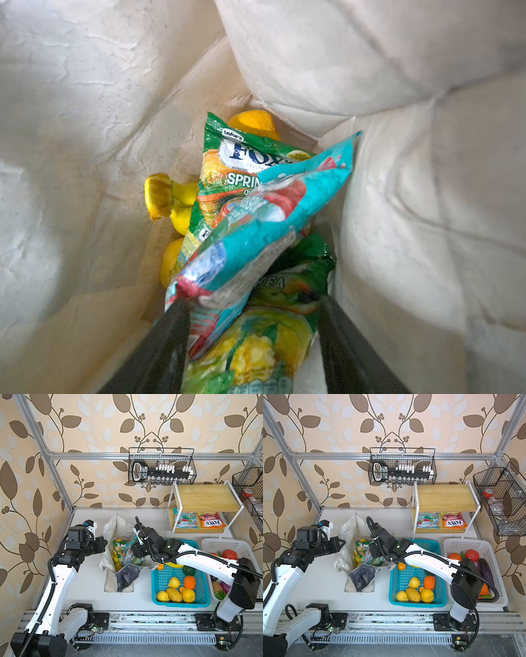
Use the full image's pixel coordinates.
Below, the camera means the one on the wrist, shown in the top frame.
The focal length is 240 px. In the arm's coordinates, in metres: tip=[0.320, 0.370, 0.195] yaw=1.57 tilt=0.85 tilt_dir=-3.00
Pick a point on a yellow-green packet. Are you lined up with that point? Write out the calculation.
Yellow-green packet: pixel (259, 347)
Spot straight below the gripper: (270, 295)
Offset right in the image: about -0.003 m
Offset up in the image: about -0.020 m
Image right, in the arm's axes = (cos(yaw), sin(yaw)) = (cos(1.57), sin(1.57)) = (0.001, 1.000)
Image up, in the arm's axes = (-sin(yaw), cos(yaw)) = (-1.000, 0.001)
Move = offset right * image right + offset up * image up = -0.003 * (0.001, 1.000) + (-0.020) * (-1.000, 0.001) = (0.020, -0.003) m
New position = tip + move = (0.320, 0.370) + (0.020, -0.003) = (0.340, 0.367) m
Distance to move = sqrt(0.020^2 + (-0.003)^2) = 0.02022 m
Lined up (within 0.02 m)? 0.02022 >= 0.02, so no
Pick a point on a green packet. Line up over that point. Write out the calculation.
Green packet: pixel (236, 164)
Spot straight below the gripper: (270, 295)
Offset right in the image: about -0.028 m
Offset up in the image: about 0.099 m
Image right, in the arm's axes = (cos(yaw), sin(yaw)) = (cos(1.57), sin(1.57)) = (0.001, 1.000)
Image up, in the arm's axes = (-sin(yaw), cos(yaw)) = (-1.000, 0.001)
Move = offset right * image right + offset up * image up = -0.028 * (0.001, 1.000) + 0.099 * (-1.000, 0.001) = (-0.099, -0.028) m
New position = tip + move = (0.320, 0.370) + (-0.099, -0.028) = (0.221, 0.342) m
Distance to move = sqrt((-0.099)^2 + (-0.028)^2) = 0.103 m
Lined up already (within 0.02 m)? 0.103 >= 0.02, so no
